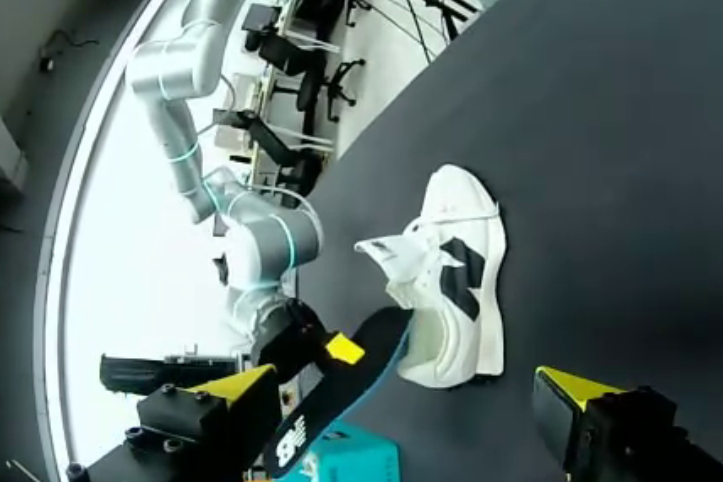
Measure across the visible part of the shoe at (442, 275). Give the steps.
Real span: about 21.5 cm
Opposite edges: (421, 211), (477, 376)
Span in pixels = sqrt((477 - 421)^2 + (376 - 211)^2) = 174 px
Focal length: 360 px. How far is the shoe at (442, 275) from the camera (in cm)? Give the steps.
Distance from the camera = focal length * real span / span in pixels = 360 * 21.5 / 174 = 44.5 cm
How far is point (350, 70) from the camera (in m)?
3.288
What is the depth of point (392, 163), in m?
0.703
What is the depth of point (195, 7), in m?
0.514
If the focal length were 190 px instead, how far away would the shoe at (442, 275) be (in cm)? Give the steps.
Distance from the camera = focal length * real span / span in pixels = 190 * 21.5 / 174 = 23.5 cm
